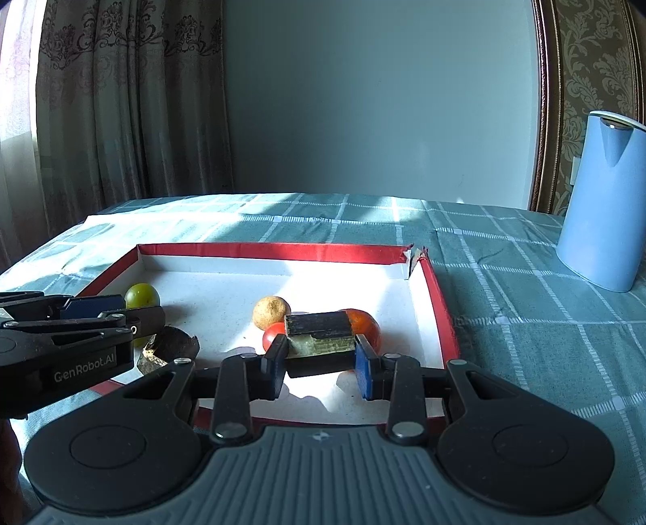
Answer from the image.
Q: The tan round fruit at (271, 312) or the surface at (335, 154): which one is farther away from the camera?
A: The more distant is the surface at (335, 154).
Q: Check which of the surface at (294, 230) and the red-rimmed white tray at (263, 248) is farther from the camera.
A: The surface at (294, 230) is deeper.
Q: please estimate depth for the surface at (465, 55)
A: The surface at (465, 55) sits about 27.9 inches away.
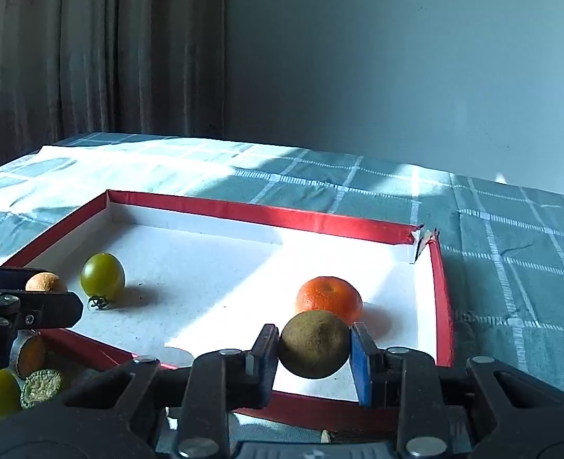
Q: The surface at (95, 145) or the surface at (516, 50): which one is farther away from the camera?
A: The more distant is the surface at (516, 50).
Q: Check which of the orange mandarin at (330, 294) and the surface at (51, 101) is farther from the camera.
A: The surface at (51, 101) is deeper.
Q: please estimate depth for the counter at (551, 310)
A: The counter at (551, 310) sits about 10.5 inches away.
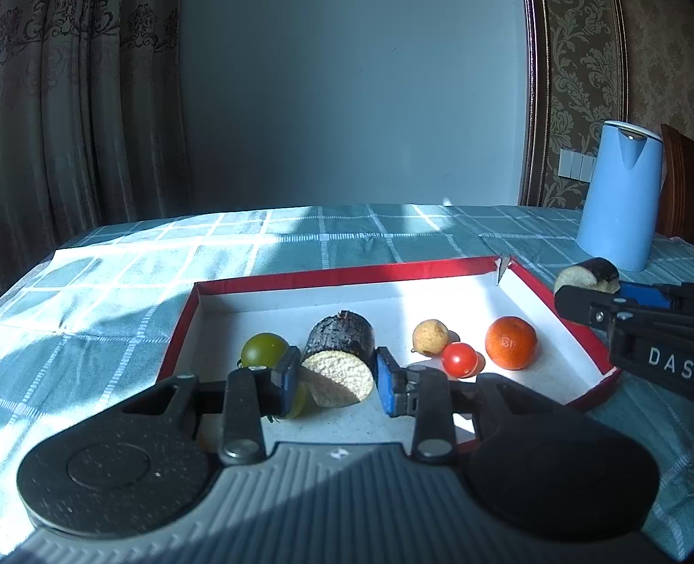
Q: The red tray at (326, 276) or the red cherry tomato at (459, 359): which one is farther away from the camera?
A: The more distant is the red tray.
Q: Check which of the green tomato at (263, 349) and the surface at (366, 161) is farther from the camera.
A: The surface at (366, 161) is deeper.
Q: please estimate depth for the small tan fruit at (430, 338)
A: The small tan fruit at (430, 338) sits about 9.3 inches away.
